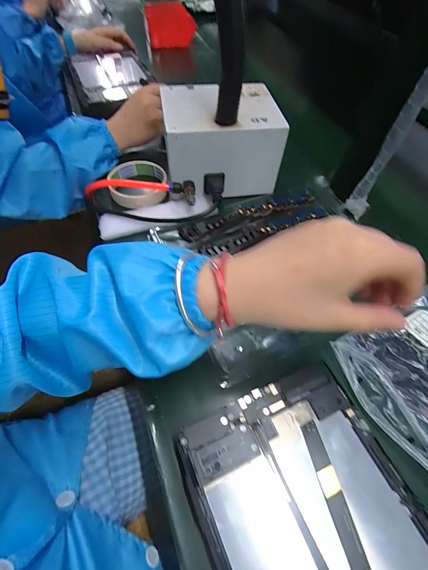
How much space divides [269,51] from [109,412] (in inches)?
43.69

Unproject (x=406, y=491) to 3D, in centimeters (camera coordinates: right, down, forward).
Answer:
(14.6, 15.8, 21.2)

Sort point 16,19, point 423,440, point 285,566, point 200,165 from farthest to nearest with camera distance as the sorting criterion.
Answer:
point 16,19 > point 200,165 > point 423,440 > point 285,566

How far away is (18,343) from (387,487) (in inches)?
11.72

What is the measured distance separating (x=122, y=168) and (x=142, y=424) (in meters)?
0.393

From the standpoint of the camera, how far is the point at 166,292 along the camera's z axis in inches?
7.10

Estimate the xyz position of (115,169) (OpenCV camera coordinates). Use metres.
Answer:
(-0.151, -0.179, 0.429)

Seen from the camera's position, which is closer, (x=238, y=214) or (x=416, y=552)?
(x=416, y=552)

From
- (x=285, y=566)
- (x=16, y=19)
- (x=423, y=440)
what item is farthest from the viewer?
(x=16, y=19)

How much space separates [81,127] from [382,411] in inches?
21.31

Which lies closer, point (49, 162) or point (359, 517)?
point (359, 517)

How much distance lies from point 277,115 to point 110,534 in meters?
0.542

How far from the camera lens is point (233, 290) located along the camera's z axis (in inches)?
6.71

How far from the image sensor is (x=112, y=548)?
1.040 ft

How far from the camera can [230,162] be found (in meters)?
0.380

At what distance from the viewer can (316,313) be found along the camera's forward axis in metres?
0.167

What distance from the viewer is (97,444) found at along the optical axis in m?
0.378

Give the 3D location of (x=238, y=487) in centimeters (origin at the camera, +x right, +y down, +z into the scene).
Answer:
(1.9, 15.3, 21.0)

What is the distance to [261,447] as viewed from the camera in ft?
0.731

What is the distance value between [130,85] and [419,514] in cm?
76.0

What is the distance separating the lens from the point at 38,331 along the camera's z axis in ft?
0.704

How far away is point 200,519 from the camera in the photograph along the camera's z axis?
20.0cm

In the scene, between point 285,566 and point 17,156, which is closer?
point 285,566
